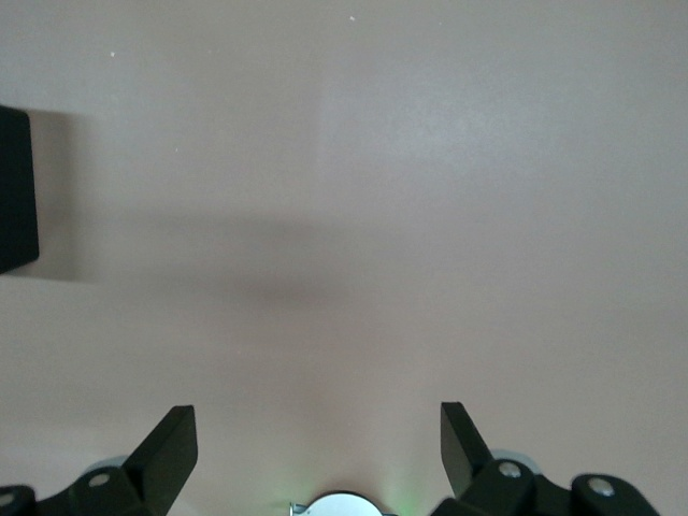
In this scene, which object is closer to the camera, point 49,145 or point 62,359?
point 49,145

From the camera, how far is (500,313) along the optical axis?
631 millimetres

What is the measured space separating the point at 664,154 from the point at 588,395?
1.229 ft

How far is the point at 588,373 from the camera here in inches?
25.43

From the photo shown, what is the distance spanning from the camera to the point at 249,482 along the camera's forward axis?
72.4cm

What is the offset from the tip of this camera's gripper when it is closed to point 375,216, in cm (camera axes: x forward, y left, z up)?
(44.3, -5.3, 12.2)

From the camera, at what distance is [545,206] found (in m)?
0.592

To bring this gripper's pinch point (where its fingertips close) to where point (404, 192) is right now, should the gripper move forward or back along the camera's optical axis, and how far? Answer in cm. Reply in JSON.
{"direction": "forward", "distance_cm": 43.4}

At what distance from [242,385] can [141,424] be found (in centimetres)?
19.8

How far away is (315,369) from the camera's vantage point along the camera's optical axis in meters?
0.667

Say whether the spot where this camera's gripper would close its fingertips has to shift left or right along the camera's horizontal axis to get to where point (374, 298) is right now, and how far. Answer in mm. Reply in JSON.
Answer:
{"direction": "right", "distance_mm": 53}

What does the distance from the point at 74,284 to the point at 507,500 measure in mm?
731

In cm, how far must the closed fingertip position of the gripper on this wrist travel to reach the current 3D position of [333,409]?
55.1

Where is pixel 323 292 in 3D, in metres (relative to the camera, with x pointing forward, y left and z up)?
(0.638, 0.036, -0.051)

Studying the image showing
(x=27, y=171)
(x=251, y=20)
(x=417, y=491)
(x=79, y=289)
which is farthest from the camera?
(x=417, y=491)

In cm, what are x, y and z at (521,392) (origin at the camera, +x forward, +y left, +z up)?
(65.9, -27.9, -21.2)

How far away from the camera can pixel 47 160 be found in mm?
611

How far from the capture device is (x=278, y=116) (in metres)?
0.582

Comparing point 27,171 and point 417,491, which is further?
point 417,491

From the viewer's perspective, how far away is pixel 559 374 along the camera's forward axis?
2.128 ft

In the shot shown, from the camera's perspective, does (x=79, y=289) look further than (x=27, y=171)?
Yes

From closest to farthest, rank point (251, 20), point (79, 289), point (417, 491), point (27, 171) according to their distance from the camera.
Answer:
point (251, 20), point (27, 171), point (79, 289), point (417, 491)

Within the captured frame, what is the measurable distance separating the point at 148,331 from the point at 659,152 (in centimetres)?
80.1

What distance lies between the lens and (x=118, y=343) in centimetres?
67.4

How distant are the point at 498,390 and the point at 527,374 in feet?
0.170

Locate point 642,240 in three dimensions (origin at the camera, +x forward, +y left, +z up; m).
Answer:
(0.596, -0.427, 0.028)

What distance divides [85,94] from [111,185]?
130mm
